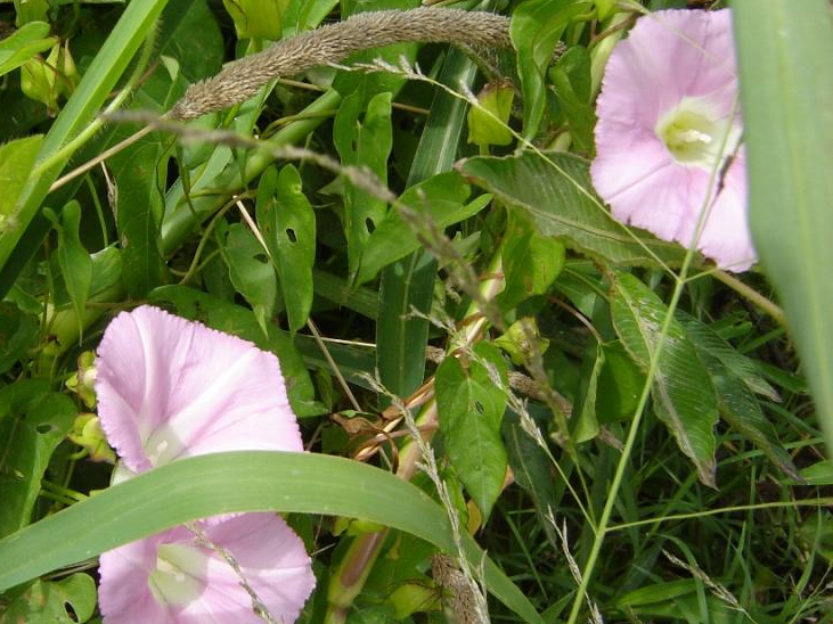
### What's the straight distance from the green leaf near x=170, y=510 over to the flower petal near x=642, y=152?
Around 14.1 centimetres.

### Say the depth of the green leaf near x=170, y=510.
Around 33.7 centimetres.

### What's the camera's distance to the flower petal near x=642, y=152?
Around 38.3 centimetres.

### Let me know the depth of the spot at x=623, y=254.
Around 38.0 centimetres.

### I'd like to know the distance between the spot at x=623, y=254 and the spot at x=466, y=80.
Around 6.9 centimetres.

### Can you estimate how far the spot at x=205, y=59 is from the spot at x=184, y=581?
Around 13.7 centimetres.

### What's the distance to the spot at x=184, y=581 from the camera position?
Around 37.7 centimetres.

